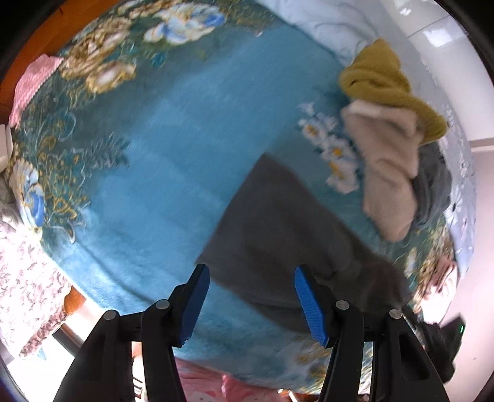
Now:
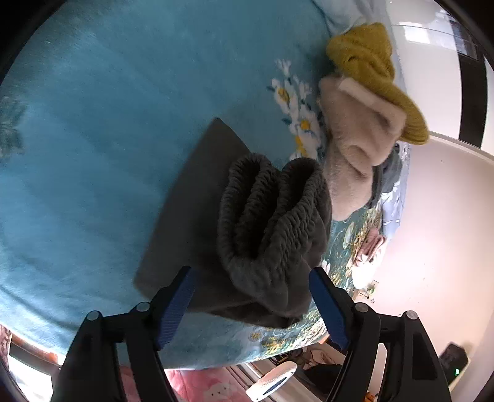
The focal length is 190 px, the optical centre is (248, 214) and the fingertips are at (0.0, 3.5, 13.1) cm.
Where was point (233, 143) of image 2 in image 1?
[277, 170]
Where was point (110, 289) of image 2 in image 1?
[173, 266]
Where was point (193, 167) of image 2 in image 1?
[248, 185]
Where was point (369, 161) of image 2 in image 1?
[399, 170]
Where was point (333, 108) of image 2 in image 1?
[355, 131]
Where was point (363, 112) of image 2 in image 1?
[380, 126]
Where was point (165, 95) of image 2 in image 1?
[222, 139]
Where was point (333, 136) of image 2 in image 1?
[362, 155]
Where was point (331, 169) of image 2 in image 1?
[369, 186]
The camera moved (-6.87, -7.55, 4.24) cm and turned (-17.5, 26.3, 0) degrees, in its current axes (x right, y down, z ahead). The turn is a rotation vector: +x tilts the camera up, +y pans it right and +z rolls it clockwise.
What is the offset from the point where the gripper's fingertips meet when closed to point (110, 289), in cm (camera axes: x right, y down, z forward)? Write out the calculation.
Match in image 1: (173, 266)
Lens distortion: too large to triangulate
Estimated depth: about 16.0 cm
Right of the camera: about -15.6 cm
Down from the camera: about 8.4 cm
From the fingertips = (right, down, depth) - fingertips = (-15.6, 8.4, 16.0) - (0.0, 3.5, 13.1) = (-15.6, 4.9, 2.9) cm
Between the fingers? no
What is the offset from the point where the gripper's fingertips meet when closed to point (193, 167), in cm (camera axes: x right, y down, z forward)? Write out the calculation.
Match in image 1: (248, 185)
Lens distortion: small
With the camera's turn undone = (248, 185) rotated by (17.5, -26.3, 0) degrees = (148, 111)
Parallax in y = 111 - 167 = -56 px
Pixels from centre = 111 - 214 = -103 px
Depth = (focal length * move down - pixels from centre * move ahead) / parallax = (190 * (-7.55) - (-103) * 4.24) / (-56) = (-1434.5 - (-436.72)) / (-56) = -997.78 / (-56) = 17.8 cm
Right of the camera: about -5.4 cm
Down from the camera: about -4.7 cm
From the fingertips = (right, down, depth) - fingertips = (-5.4, -4.7, 17.8) - (0.0, 3.5, 13.1) = (-5.4, -8.2, 4.7) cm
Between the fingers? no
